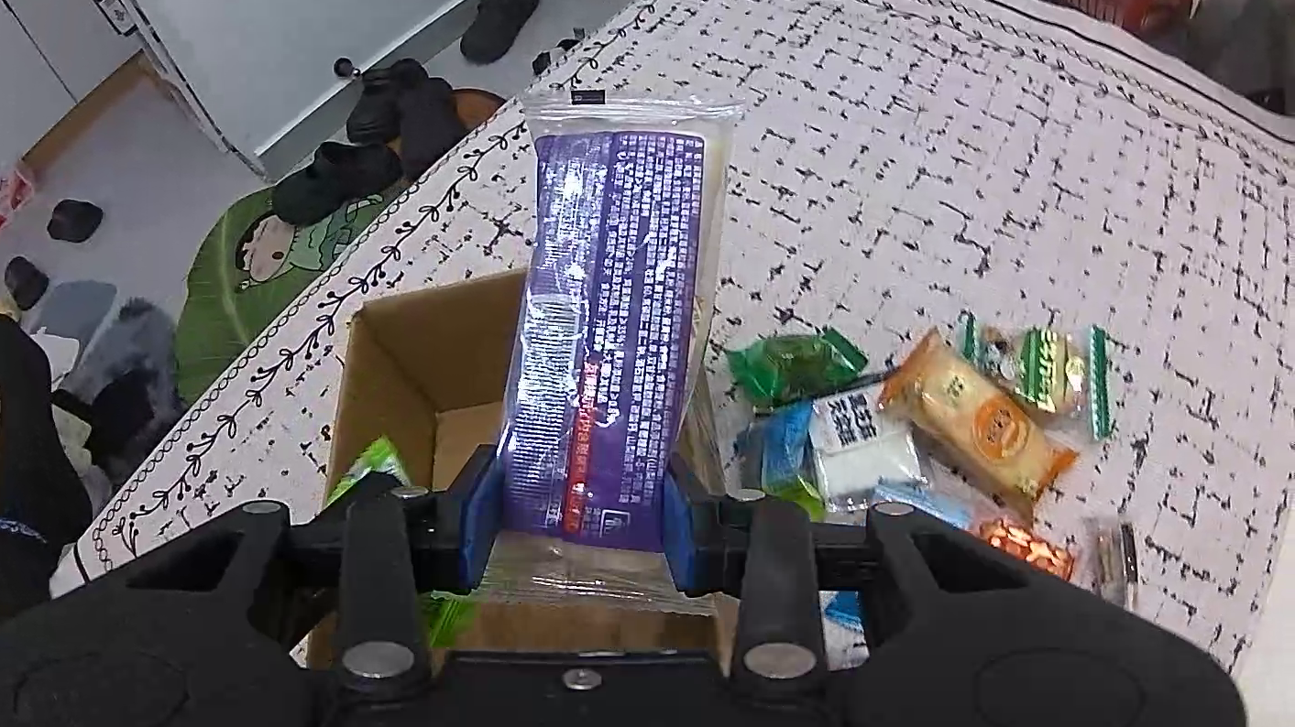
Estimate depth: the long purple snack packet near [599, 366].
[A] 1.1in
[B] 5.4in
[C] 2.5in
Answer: B
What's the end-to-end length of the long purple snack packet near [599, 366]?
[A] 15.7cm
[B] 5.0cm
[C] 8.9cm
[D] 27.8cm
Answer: C
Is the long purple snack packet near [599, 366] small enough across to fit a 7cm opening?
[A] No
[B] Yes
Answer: B
